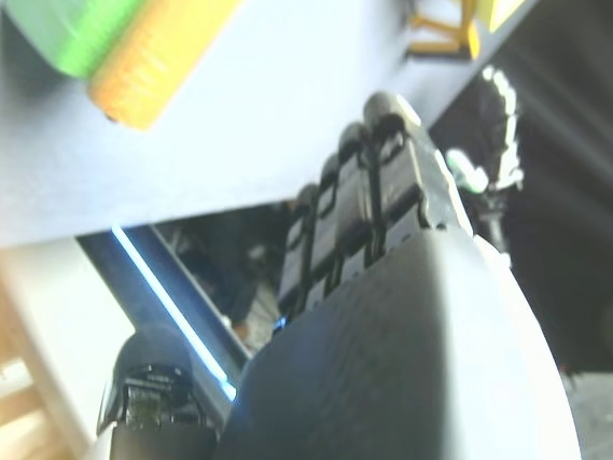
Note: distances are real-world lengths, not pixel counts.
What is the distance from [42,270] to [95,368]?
168 mm

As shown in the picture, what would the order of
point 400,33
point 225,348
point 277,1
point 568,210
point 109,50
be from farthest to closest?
point 568,210 → point 225,348 → point 400,33 → point 277,1 → point 109,50

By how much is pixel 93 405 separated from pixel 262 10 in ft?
1.691

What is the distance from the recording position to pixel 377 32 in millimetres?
394

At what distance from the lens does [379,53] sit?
16.83 inches

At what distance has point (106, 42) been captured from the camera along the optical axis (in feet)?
0.521

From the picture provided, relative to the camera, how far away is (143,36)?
0.153m

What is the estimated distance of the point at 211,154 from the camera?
371 millimetres

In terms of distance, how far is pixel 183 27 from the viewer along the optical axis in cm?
15.4

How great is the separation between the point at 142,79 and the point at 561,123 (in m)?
0.772

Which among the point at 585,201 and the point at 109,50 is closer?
the point at 109,50

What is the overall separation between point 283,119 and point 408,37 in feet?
0.623

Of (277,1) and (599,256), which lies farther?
(599,256)

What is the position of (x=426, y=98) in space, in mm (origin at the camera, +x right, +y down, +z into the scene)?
(212, -233, 632)

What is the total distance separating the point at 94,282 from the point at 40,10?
18.27 inches

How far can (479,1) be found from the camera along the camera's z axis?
31.9 cm

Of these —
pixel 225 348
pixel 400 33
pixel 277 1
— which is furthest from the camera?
pixel 225 348

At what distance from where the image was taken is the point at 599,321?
79.6 centimetres

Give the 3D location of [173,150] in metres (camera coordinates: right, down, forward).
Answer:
(-0.121, -0.073, 0.331)

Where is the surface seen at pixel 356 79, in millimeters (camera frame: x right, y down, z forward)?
(60, -183, 436)

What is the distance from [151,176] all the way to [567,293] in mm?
926

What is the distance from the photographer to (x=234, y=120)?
354mm

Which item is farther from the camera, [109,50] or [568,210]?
[568,210]
